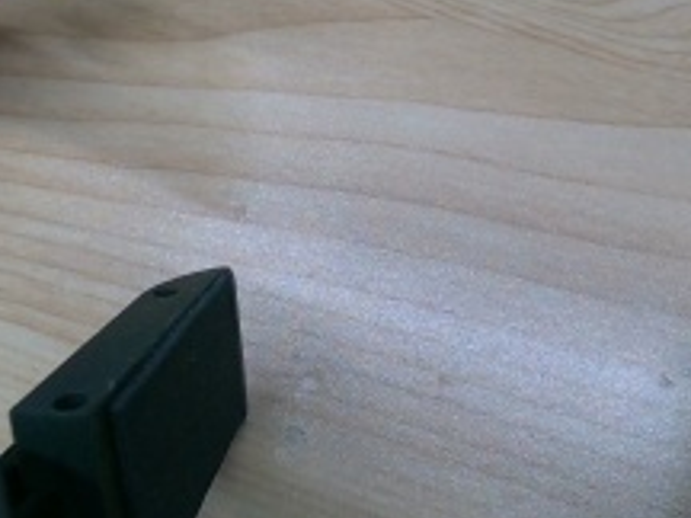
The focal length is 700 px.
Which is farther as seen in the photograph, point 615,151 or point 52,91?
point 52,91

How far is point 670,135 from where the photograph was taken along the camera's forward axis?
0.392 feet

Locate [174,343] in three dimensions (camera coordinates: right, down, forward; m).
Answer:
(-0.017, 0.008, 0.072)

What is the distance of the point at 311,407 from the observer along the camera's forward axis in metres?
0.104

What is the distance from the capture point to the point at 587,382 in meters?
0.099

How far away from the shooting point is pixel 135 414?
6.4cm

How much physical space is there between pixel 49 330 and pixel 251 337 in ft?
0.105

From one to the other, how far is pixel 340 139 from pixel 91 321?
2.03 inches

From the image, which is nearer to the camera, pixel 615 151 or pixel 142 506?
pixel 142 506

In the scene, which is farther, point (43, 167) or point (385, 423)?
point (43, 167)

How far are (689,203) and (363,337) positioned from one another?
0.060m

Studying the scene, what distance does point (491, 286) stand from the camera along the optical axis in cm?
10.9

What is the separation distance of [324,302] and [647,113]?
0.068m

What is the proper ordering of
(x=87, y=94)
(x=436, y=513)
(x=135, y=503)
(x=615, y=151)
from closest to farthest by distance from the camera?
1. (x=135, y=503)
2. (x=436, y=513)
3. (x=615, y=151)
4. (x=87, y=94)

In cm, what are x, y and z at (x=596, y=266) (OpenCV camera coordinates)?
(4.1, 0.1, 10.9)

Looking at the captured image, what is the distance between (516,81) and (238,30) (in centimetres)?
5.6

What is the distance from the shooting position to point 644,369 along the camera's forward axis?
0.099 meters

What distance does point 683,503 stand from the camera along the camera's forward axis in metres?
0.089

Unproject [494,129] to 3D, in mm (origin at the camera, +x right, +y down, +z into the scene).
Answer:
(27, -23, 125)

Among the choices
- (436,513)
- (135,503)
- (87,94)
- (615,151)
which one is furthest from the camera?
(87,94)

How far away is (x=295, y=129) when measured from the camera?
130mm

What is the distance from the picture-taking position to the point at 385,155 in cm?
12.5

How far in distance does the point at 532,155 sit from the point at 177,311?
0.072 metres
